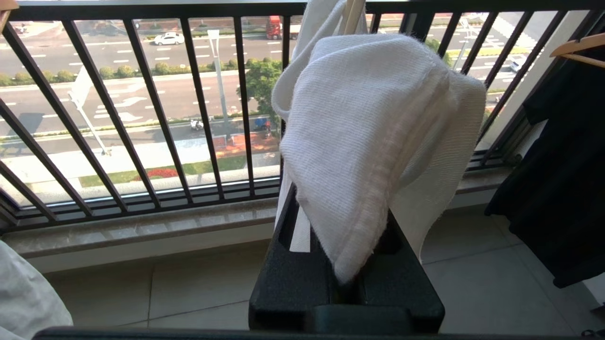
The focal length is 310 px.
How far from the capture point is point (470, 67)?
3.521ft

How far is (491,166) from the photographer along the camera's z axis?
150.2cm
